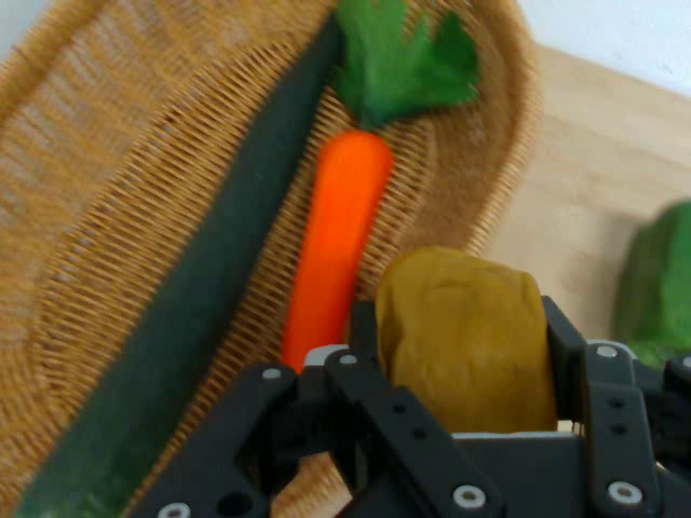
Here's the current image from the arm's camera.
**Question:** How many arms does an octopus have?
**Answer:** Eight arms.

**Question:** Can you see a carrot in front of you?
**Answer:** Yes, an orange one.

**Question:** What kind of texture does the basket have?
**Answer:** A woven, wicker-like texture.

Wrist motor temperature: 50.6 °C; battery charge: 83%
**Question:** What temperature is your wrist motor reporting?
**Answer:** My wrist motor is reporting 50.6 °C.

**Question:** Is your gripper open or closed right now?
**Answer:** My gripper is closed around a yellowish-brown, lumpy object.

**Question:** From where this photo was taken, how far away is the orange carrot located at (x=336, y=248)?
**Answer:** 32.1 cm.

